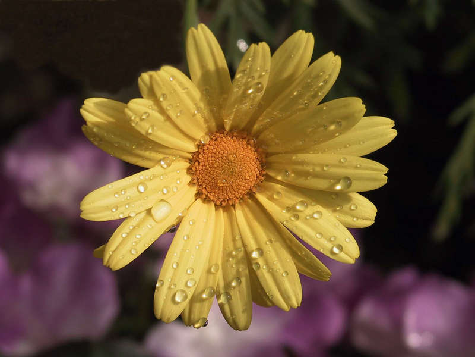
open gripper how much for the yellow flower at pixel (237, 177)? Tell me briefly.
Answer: Just about 6 cm.
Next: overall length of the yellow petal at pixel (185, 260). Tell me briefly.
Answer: 2 cm or so.
